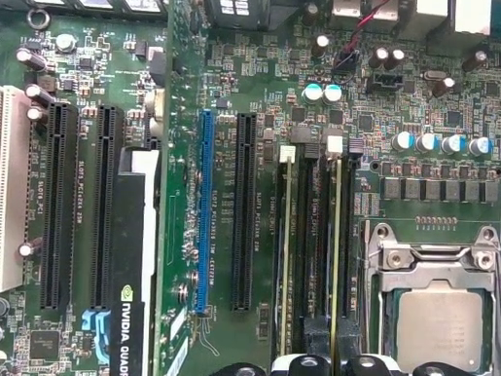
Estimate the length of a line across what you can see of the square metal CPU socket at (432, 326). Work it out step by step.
Actual size ≈ 4.3 cm
Edges: (397, 326), (483, 326)
Size in pixels = 483 - 397 = 86 px
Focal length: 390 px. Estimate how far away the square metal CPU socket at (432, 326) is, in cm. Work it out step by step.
Depth = focal length · actual size / size in pixels = 390 · 4.3 / 86 = 19.5 cm
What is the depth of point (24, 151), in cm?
16.8
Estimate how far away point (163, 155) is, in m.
0.111
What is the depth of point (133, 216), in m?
0.110
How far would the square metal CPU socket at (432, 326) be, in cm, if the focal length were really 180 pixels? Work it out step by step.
Depth = focal length · actual size / size in pixels = 180 · 4.3 / 86 = 9.0 cm
